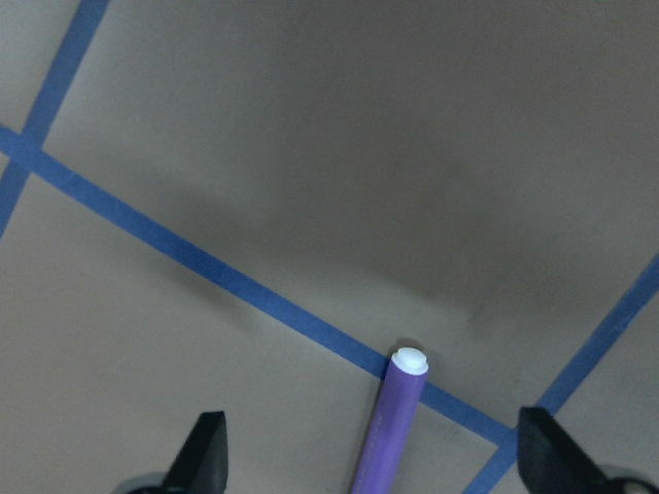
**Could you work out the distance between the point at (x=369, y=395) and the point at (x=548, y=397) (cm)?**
7.6 centimetres

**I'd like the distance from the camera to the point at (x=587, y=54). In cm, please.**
Its depth is about 17.2 centimetres.

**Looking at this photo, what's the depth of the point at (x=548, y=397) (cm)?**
The camera is 20.2 centimetres from the point at (x=548, y=397).

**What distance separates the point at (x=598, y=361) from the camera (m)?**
I'd estimate 0.197 metres.

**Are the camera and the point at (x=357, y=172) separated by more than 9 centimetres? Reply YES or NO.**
YES

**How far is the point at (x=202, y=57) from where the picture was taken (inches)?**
The camera is 7.1 inches from the point at (x=202, y=57).

